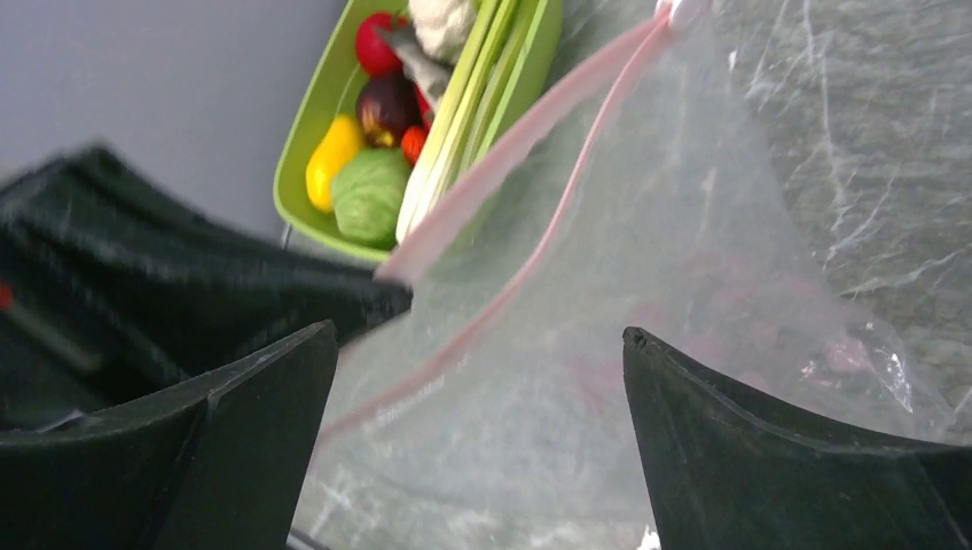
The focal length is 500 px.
Query: I need to know whether the bag at (477,452) is less than 500 millimetres from the hand's fingertips.
Result: yes
Query: What distance lies between the green cabbage at (369,182) and the tips of the gripper? Reply in plain English.
Result: 383 millimetres, roughly.
